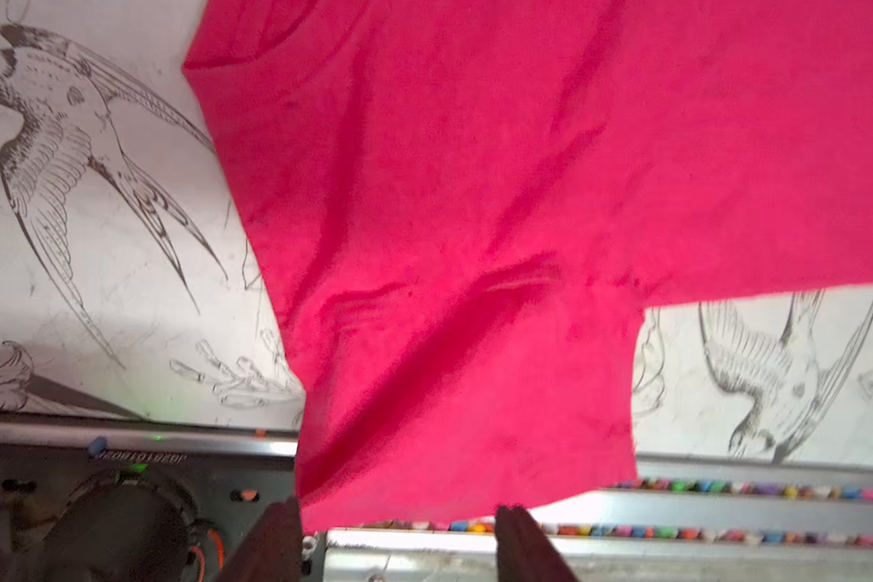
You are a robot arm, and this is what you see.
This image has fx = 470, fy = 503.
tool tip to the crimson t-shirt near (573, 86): 21.3 centimetres
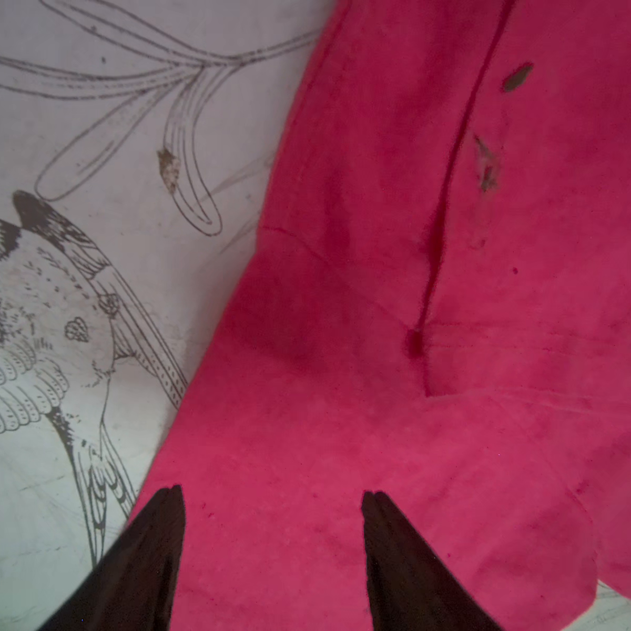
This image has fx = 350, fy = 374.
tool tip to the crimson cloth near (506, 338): 9.5 centimetres
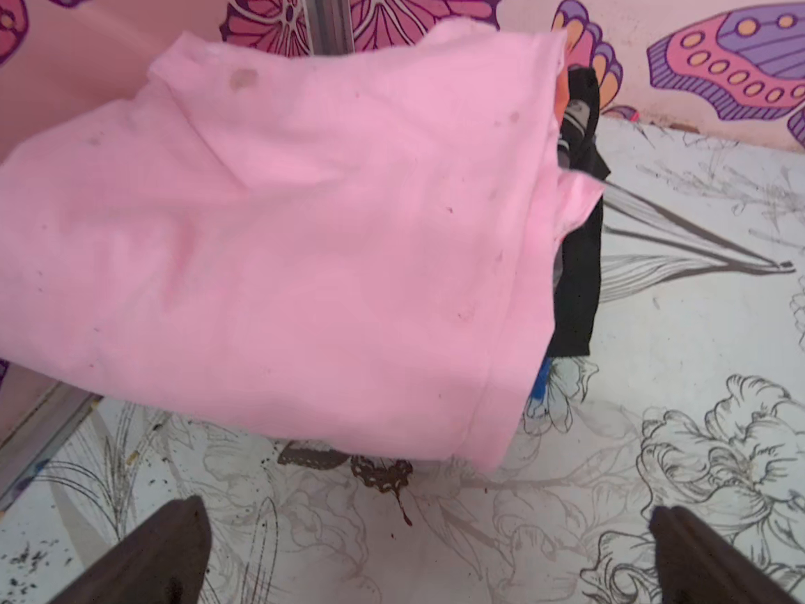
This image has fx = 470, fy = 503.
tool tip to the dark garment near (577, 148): 22.3 centimetres
